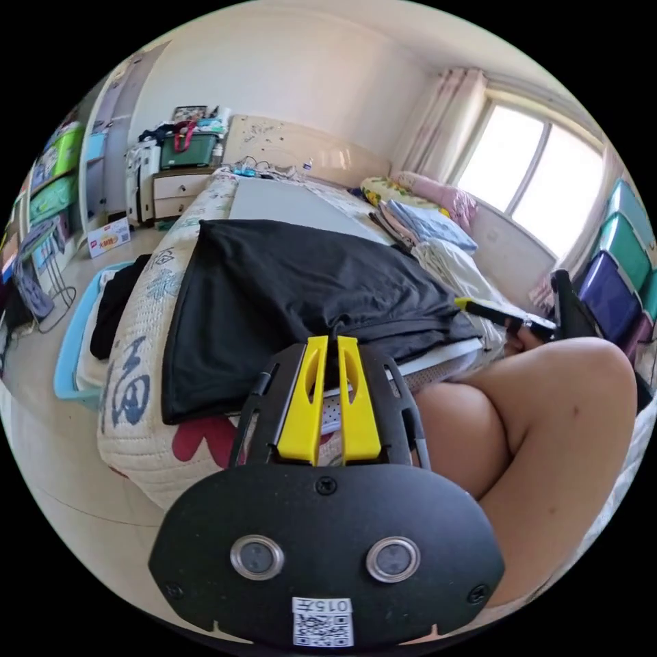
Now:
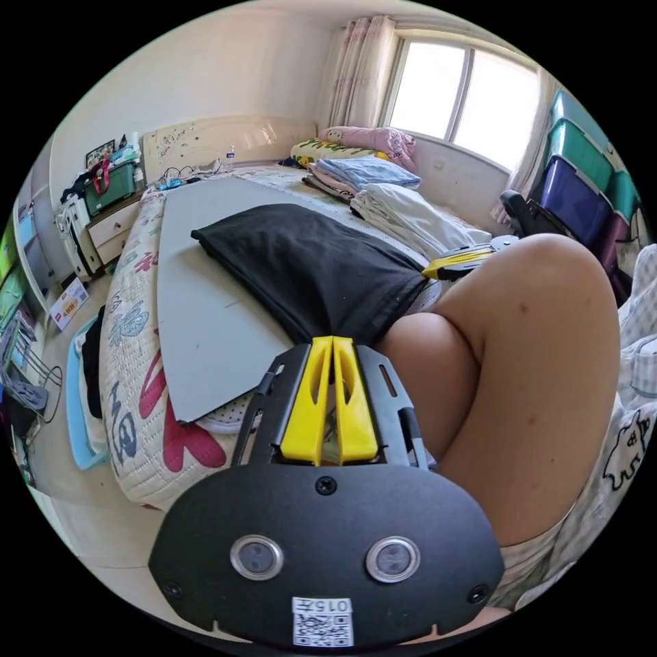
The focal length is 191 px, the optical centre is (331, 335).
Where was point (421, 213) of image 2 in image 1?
[473, 279]
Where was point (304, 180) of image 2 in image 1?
[370, 215]
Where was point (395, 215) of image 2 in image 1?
[450, 276]
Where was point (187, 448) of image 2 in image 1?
[205, 438]
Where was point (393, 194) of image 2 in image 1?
[453, 254]
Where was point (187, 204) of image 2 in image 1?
[259, 197]
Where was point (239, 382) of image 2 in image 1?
hidden
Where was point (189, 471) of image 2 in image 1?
[196, 463]
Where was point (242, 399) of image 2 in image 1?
hidden
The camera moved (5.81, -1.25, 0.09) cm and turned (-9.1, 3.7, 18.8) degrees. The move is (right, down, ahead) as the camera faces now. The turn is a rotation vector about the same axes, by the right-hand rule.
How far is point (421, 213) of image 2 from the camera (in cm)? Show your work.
Match in image 1: (473, 279)
Lens distortion: too large to triangulate
Estimated depth: about 50.1 cm
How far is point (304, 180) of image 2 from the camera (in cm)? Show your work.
Match in image 1: (370, 215)
Lens distortion: too large to triangulate
Estimated depth: about 85.2 cm
